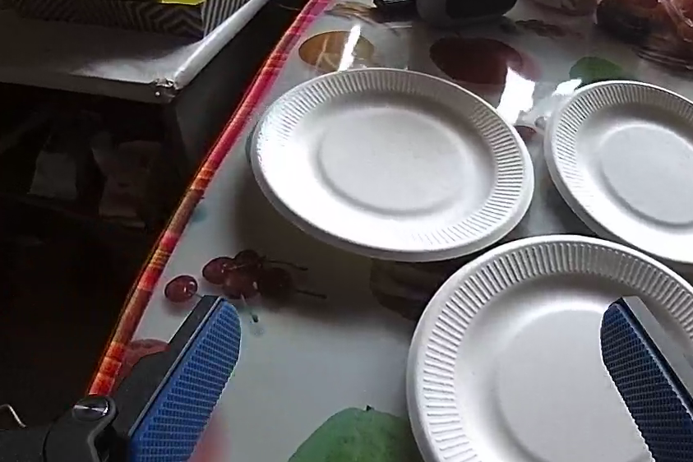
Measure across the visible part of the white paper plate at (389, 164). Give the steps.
Actual size ~ 17.5 cm
Edges: (255, 129), (530, 198)
Size in the image = sqrt((530 - 255)**2 + (198 - 129)**2) = 284 px
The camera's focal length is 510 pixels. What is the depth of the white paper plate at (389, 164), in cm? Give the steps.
Depth = focal length * actual size / size in the image = 510 * 17.5 / 284 = 31.4 cm
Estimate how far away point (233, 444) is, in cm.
18.9
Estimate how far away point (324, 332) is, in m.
0.236
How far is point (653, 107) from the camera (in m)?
0.374
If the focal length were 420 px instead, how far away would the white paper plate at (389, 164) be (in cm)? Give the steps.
Depth = focal length * actual size / size in the image = 420 * 17.5 / 284 = 25.9 cm
